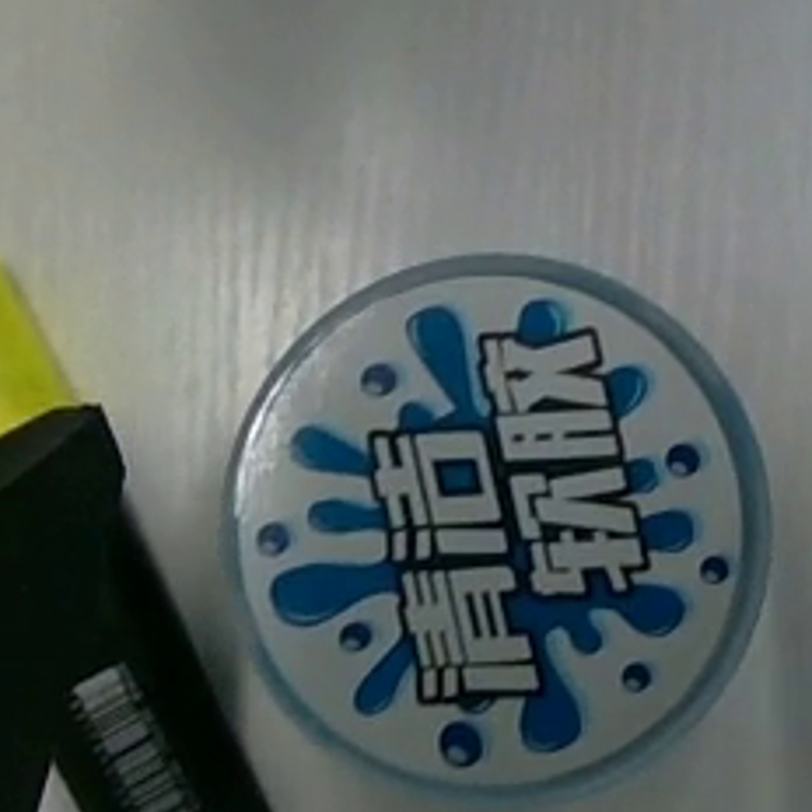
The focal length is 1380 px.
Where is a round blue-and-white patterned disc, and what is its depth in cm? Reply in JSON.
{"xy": [502, 530], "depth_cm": 15.8}
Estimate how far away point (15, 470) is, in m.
0.126
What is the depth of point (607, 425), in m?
0.160
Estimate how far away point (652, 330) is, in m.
0.162
